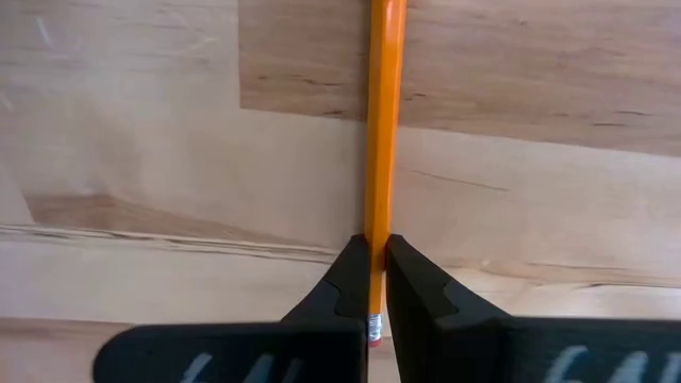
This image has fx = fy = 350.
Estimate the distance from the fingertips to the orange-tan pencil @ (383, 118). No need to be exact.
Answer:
4cm.
